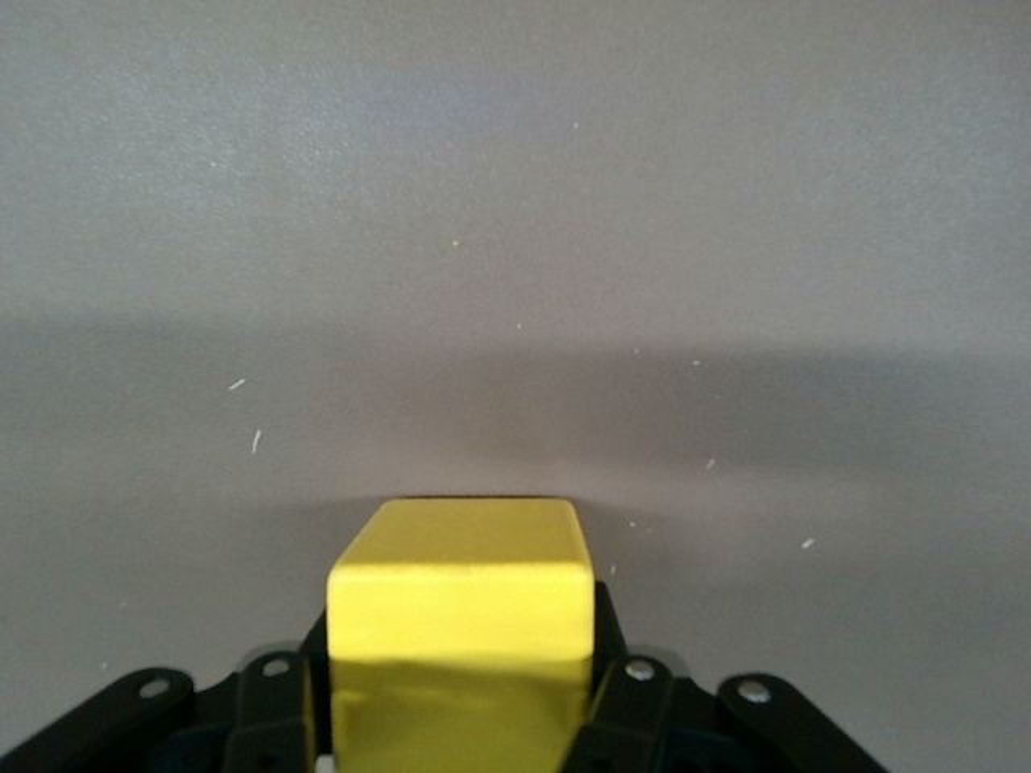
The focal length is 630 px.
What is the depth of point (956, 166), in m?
0.14
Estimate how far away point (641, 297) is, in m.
0.15
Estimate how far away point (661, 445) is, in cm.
16.0
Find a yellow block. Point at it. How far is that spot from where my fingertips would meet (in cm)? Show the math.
Where the fingertips would meet: at (478, 615), depth: about 16.4 cm
Yellow block: at (459, 604), depth: about 11.3 cm
Ahead = object depth - fingertip depth = 11.3 - 16.4 = -5.1 cm
Right of the fingertips: about 0.0 cm
Down from the fingertips: about -2.1 cm
Distance = sqrt(ahead^2 + right^2 + down^2) = sqrt((-5.1)^2 + 0.0^2 + (-2.1)^2) = 5.5 cm
